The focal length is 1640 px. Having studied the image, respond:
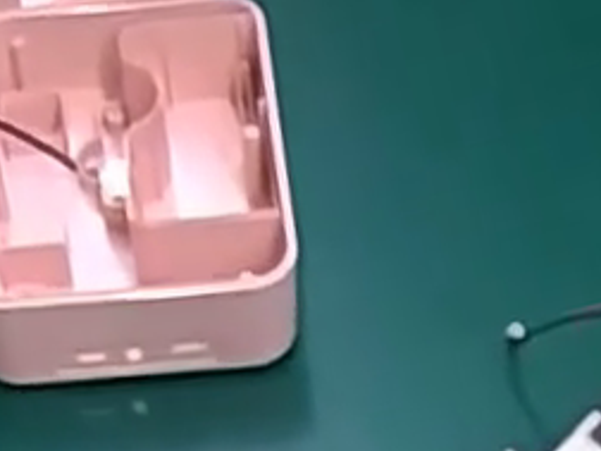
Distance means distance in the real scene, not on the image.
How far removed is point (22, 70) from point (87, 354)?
0.378 feet

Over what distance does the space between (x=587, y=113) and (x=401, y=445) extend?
150 millimetres

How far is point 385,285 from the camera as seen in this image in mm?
550

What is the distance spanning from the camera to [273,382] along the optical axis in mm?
500

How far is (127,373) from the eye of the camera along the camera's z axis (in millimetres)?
490

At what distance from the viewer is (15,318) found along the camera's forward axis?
468 millimetres

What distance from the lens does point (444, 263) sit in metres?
0.549

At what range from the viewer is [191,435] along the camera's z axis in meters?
0.500

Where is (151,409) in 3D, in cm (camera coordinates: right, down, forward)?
(-4.5, 5.6, 50.0)

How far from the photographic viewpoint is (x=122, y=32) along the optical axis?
53.8cm

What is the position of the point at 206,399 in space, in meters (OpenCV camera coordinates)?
(-0.029, 0.053, 0.501)

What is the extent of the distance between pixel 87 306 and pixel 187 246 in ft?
0.123

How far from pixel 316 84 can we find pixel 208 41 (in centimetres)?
7.4

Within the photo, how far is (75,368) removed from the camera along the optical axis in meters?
0.487

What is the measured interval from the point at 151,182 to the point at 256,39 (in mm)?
60

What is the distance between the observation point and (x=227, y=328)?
48.1 centimetres

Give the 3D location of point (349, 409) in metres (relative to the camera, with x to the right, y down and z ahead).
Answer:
(0.015, 0.056, 0.510)
